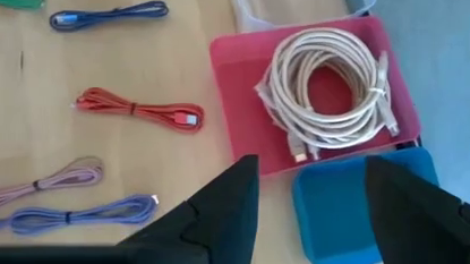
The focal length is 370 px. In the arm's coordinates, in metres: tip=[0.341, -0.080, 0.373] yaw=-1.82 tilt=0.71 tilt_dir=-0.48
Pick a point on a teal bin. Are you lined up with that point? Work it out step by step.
Teal bin: pixel (357, 214)
Where the gripper would land if lowered vertically: (230, 218)
Error right in the picture ≈ 0.171 m
Error up in the picture ≈ 0.008 m
Picture right, in the arm's axes = (cos(yaw), sin(yaw)) = (cos(-1.82), sin(-1.82)) = (-0.247, -0.969)
Picture up, in the arm's axes = (-sin(yaw), cos(yaw)) = (0.969, -0.247)
Move = error right * picture right + error up * picture up = 0.171 * (-0.247, -0.969) + 0.008 * (0.969, -0.247) = (-0.034, -0.168) m
New position = tip + move = (0.341, -0.080) + (-0.034, -0.168) = (0.307, -0.248) m
Distance to move = sqrt((-0.034)^2 + (-0.168)^2) = 0.171 m
Lined up (within 0.02 m)? 0.171 >= 0.02, so no
